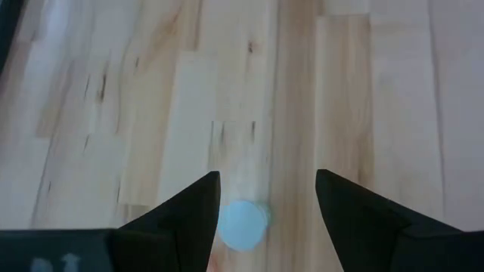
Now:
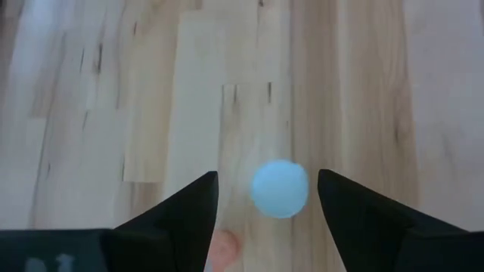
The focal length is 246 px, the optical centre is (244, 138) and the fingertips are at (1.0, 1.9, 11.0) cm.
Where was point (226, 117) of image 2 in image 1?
[214, 151]
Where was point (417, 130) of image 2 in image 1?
[378, 172]
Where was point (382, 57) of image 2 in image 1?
[351, 106]
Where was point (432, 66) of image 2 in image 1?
[393, 116]
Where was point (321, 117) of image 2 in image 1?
[297, 156]
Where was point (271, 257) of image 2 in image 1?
out of view
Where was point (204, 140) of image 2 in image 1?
[193, 170]
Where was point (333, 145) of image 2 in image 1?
[305, 182]
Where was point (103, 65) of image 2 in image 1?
[106, 94]
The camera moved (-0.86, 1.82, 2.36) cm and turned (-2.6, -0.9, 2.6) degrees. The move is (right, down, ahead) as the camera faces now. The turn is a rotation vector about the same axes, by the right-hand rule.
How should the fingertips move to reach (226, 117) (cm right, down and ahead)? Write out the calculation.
In image 1: (214, 151)
Lens distortion: small
Without the rotation = (214, 151) rotated by (2.6, 0.9, -2.6) degrees = (218, 141)
Parallax in y = 141 - 117 = 24 px
Pixels from centre = 141 - 138 = 3 px
Depth = (focal length · move down - pixels from centre · move ahead) / parallax = (246 · 1.82 - 3 · 2.36) / 24 = (447.72 - 7.08) / 24 = 440.64 / 24 = 18.4 cm
Right of the camera = (x - centre x) · depth / focal length = (226 - 244) · 18.4 / 246 = -1.3 cm
Down from the camera = (y - centre y) · depth / focal length = (117 - 138) · 18.4 / 246 = -1.6 cm
Offset = (right, down, depth) - fingertips = (-1.3, -1.6, 18.4) - (1.0, 1.9, 11.0) = (-2.3, -3.5, 7.4) cm
Would closing now pinch that exact spot? no
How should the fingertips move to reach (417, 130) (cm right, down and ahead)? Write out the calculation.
In image 1: (378, 172)
Lens distortion: small
Without the rotation = (378, 172) rotated by (2.6, 0.9, -2.6) degrees = (384, 155)
Parallax in x = 384 - 417 = -33 px
Pixels from centre = 384 - 244 = 140 px
Depth = (focal length · move right - pixels from centre · move ahead) / parallax = (246 · (-0.86) - 140 · 2.36) / (-33) = (-211.56 - 330.4) / (-33) = -541.96 / (-33) = 16.4 cm
Right of the camera ≈ 11.7 cm
Down from the camera ≈ -0.6 cm
Offset = (right, down, depth) - fingertips = (11.7, -0.6, 16.4) - (1.0, 1.9, 11.0) = (10.7, -2.5, 5.4) cm
Would closing now pinch that exact spot? no
